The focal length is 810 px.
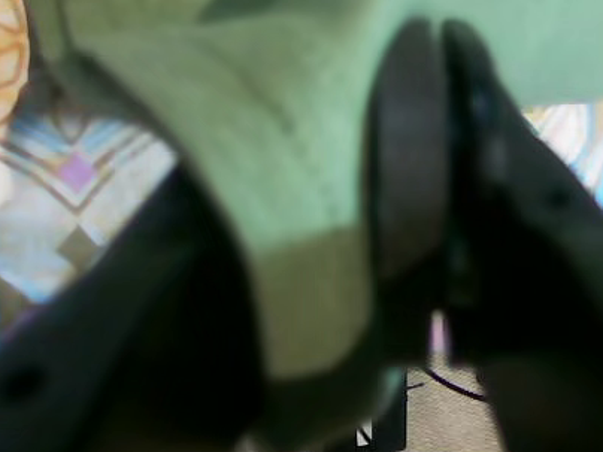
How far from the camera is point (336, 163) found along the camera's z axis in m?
0.095

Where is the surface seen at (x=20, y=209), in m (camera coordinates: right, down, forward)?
(-0.061, -0.004, 0.186)

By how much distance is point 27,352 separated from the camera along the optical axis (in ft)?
0.241

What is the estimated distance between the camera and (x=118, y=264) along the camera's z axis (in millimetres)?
84

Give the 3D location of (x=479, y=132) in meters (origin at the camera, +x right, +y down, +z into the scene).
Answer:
(0.022, -0.011, 0.096)

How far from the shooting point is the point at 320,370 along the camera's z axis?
0.097 meters

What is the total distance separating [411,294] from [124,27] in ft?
0.370

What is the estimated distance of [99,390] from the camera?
0.069 m

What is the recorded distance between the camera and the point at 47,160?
185 mm

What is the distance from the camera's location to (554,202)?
0.084m

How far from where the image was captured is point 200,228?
0.089m

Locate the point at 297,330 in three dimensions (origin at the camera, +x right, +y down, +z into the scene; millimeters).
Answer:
(0, 12, 95)

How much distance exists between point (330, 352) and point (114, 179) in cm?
10.7

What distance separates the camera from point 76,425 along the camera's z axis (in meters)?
0.066
